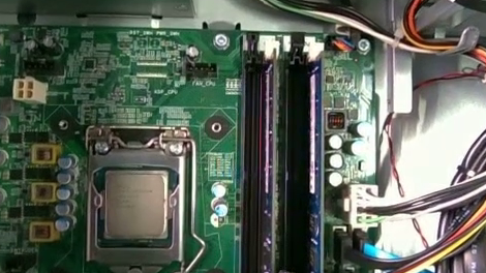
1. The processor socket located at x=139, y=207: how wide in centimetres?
3.0 cm
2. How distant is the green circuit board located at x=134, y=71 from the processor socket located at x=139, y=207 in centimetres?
6.7 cm
